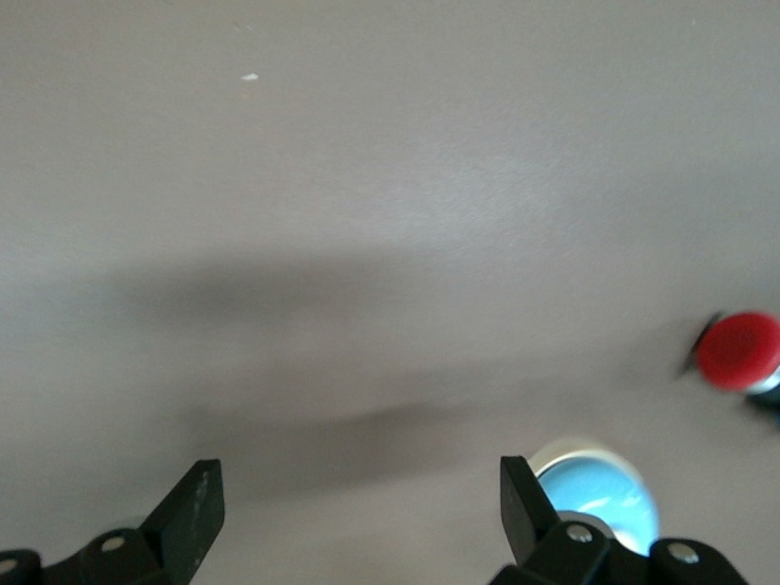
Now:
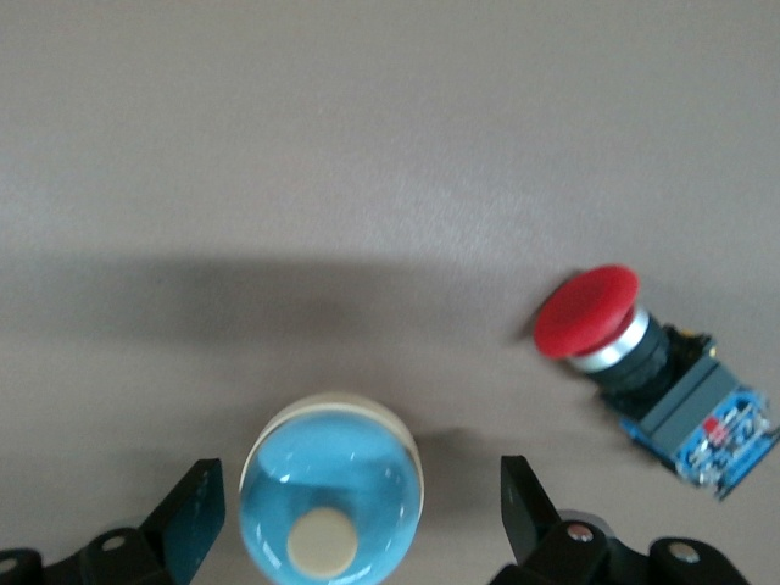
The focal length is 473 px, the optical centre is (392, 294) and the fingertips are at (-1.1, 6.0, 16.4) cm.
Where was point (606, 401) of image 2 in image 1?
[757, 404]
